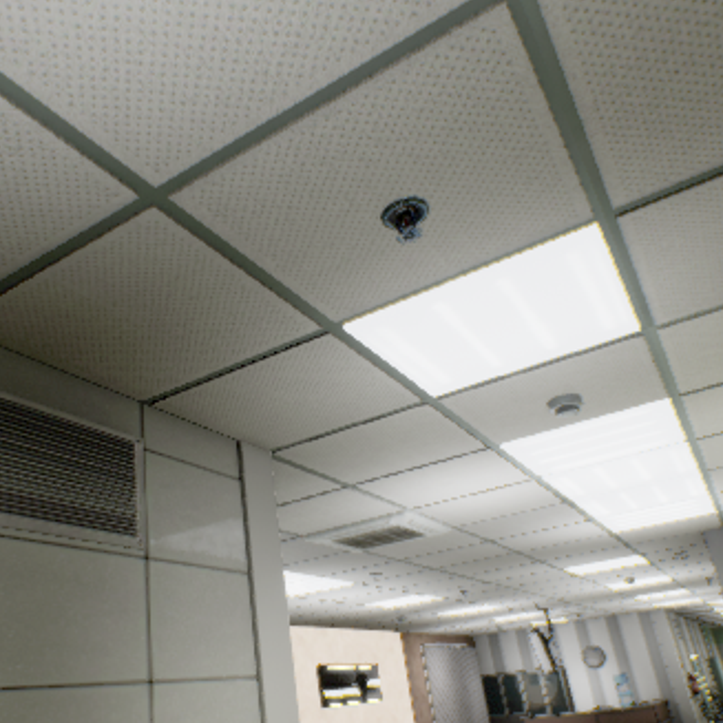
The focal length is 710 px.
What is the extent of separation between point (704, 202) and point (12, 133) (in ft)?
6.74

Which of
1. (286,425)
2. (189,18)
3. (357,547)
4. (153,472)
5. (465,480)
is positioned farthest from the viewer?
(357,547)

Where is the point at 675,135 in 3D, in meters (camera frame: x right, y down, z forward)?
(0.83, -0.60, 2.12)

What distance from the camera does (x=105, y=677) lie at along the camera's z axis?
2.41m

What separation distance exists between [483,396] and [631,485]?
9.09 ft

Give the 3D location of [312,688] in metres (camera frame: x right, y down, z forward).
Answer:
(-0.93, 5.94, 12.37)

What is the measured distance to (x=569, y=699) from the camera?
18.7m

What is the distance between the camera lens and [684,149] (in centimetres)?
218

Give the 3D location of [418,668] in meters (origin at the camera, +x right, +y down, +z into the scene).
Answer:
(1.27, 7.35, 16.63)

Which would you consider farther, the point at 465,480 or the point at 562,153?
the point at 465,480

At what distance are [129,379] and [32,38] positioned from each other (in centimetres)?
163

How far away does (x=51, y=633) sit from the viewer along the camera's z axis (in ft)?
7.44

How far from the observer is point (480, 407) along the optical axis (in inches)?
149

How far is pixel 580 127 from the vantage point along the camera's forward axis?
2.03 m

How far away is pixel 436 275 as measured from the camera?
2547 mm

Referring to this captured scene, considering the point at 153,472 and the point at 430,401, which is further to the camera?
the point at 430,401

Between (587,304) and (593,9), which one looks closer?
(593,9)

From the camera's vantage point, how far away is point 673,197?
238 centimetres

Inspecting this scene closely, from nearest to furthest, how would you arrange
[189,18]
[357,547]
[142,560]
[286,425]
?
[189,18] < [142,560] < [286,425] < [357,547]

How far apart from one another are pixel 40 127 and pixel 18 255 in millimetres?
531

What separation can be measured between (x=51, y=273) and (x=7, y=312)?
0.97 ft

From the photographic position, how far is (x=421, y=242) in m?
2.35

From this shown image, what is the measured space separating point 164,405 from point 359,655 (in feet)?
41.4
